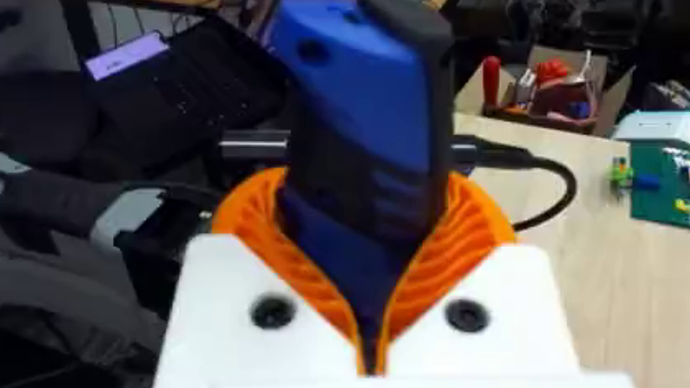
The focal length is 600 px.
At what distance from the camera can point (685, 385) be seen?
529 mm

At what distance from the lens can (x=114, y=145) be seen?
1828mm

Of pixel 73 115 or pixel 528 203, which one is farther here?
pixel 73 115

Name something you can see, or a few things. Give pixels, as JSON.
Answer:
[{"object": "screwdriver", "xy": [360, 127]}]

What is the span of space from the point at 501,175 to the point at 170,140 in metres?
0.463

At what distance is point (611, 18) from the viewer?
2640 millimetres

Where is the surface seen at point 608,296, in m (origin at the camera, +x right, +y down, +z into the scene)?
(0.266, 0.103, 0.612)

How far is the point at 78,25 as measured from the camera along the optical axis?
2.206 metres

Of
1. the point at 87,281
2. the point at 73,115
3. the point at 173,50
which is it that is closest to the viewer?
the point at 87,281

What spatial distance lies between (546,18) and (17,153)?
88.93 inches

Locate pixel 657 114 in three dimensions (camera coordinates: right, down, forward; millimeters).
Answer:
(486, -124, 922)

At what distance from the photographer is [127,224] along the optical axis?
404 millimetres

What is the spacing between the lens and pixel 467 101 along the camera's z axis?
1103 millimetres

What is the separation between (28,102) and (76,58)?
2.574ft

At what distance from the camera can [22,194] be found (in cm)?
43.0

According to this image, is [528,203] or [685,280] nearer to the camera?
[685,280]

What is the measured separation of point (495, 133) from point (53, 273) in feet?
2.037

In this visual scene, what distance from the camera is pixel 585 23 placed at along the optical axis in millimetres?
2665
